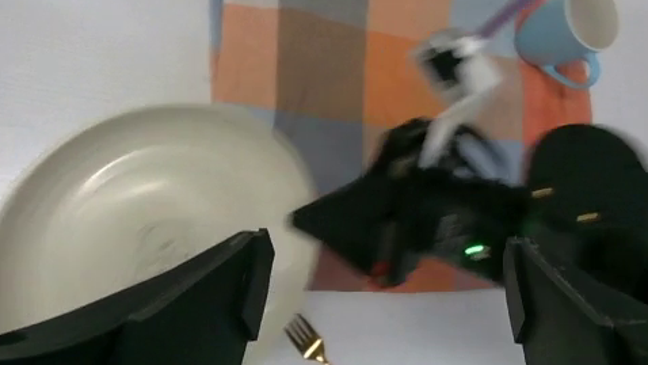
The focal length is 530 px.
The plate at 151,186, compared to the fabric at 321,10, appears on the left side in the image.
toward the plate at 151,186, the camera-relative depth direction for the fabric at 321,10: closer
